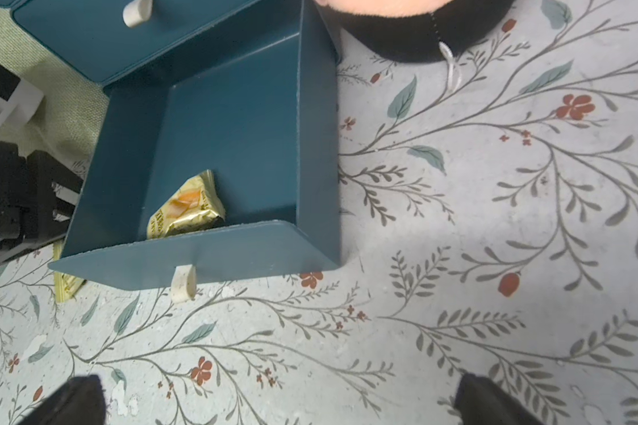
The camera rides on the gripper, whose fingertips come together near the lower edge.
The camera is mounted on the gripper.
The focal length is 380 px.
The yellow cookie packet at <190, 210> is located 18.8cm from the end effector's fingertips.
To bring the tool in line with the pulled-out bottom drawer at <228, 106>, nudge it left.
